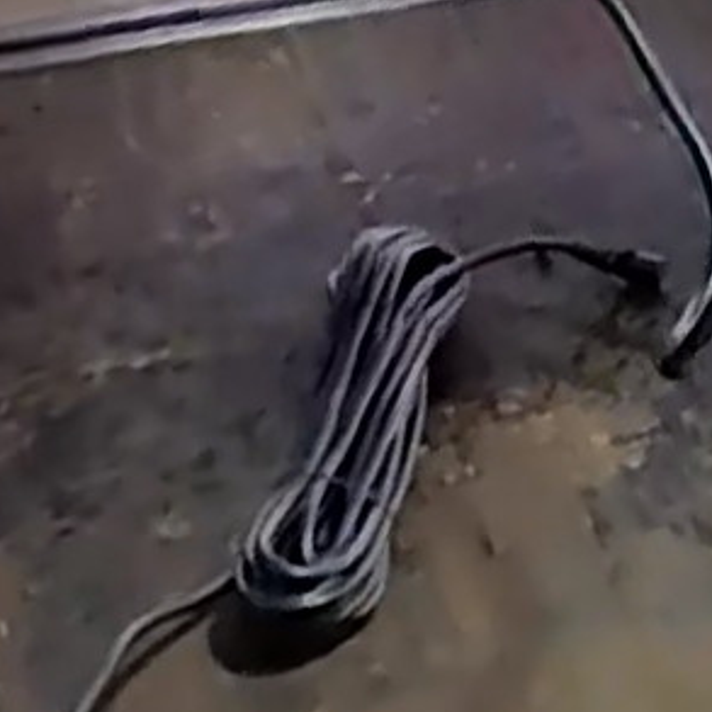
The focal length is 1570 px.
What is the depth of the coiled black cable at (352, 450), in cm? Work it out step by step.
Opposite edges: (406, 226), (298, 620)
Real size ~ 24.1 cm
Apparent size = sqrt((406 - 298)**2 + (620 - 226)**2) = 409 px
Distance from the camera = focal length * real size / apparent size = 1570 * 24.1 / 409 = 92.5 cm
